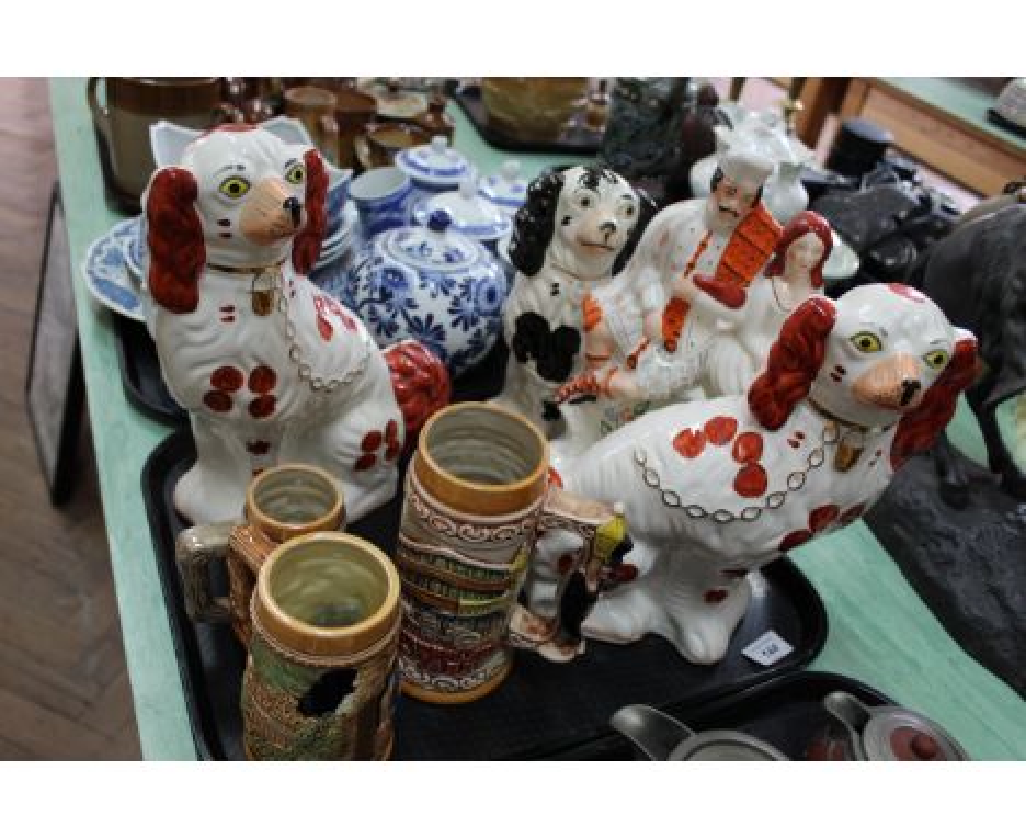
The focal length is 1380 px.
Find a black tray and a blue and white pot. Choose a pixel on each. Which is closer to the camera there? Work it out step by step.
Black tray: at (531, 685), depth ≈ 96.8 cm
Blue and white pot: at (430, 290), depth ≈ 114.4 cm
Comparison: 96.8 < 114.4
Answer: black tray
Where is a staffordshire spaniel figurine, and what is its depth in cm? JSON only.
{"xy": [772, 461], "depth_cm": 89.8}
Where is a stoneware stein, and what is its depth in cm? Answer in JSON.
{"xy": [470, 547], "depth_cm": 84.7}
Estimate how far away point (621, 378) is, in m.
1.047
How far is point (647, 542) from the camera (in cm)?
95.7
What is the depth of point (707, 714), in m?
0.971
